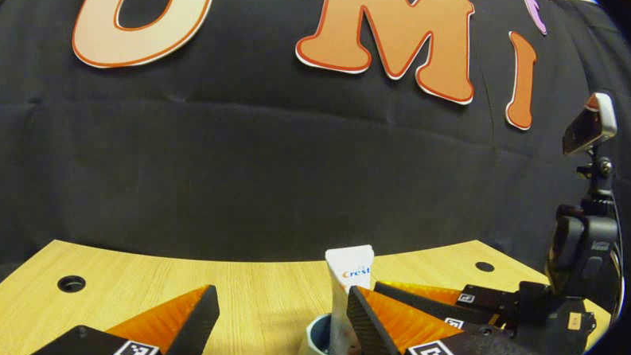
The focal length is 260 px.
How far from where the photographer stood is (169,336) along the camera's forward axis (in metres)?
0.074

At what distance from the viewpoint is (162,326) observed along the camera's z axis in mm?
80

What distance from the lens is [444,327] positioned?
0.292 ft

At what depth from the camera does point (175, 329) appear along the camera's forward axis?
0.080m

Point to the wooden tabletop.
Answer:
(262, 285)

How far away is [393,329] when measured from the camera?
0.094m

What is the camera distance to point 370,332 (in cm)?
10.1

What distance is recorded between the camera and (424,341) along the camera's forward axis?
0.260 feet

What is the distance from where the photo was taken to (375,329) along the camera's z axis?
95mm
